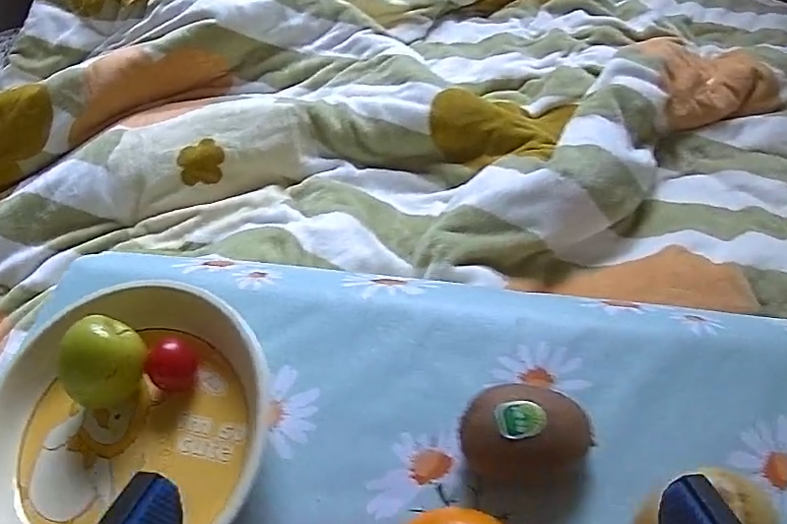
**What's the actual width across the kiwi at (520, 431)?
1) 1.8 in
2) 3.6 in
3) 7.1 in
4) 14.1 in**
1) 1.8 in

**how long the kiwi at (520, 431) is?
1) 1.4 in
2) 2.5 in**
2) 2.5 in

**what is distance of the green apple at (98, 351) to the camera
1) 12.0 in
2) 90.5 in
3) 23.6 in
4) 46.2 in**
1) 12.0 in

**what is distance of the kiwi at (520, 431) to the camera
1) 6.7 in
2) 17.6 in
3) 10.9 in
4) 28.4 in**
3) 10.9 in

